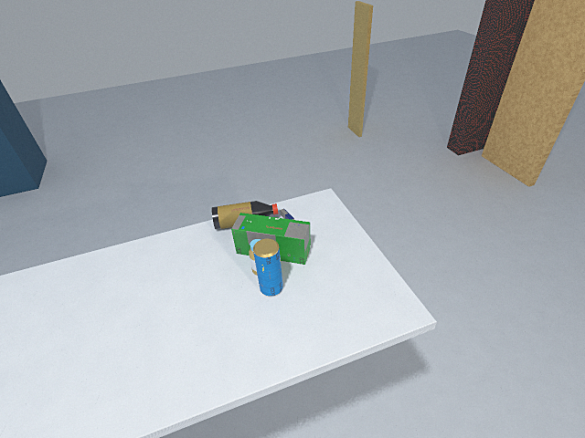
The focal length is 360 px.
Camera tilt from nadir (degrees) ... 49
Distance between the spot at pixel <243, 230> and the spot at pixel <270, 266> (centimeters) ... 15
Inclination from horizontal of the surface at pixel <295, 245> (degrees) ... 90
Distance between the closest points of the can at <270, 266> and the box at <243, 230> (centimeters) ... 6
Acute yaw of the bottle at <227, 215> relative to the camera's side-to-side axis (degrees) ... 10
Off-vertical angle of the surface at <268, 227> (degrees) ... 90
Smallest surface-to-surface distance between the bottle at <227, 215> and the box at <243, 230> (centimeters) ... 3
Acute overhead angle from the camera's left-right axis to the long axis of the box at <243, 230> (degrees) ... 15
